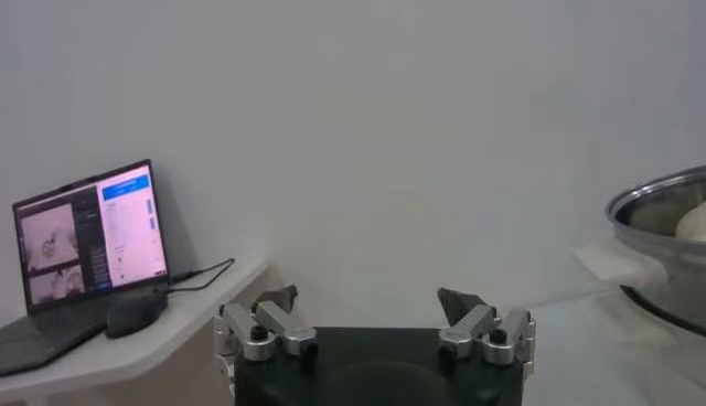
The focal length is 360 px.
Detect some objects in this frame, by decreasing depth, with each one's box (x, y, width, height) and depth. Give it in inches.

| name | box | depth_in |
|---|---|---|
| black laptop | [0, 160, 169, 215] | 29.6 |
| black computer mouse | [105, 290, 63, 49] | 19.7 |
| silver metal pot | [607, 167, 99, 167] | 15.9 |

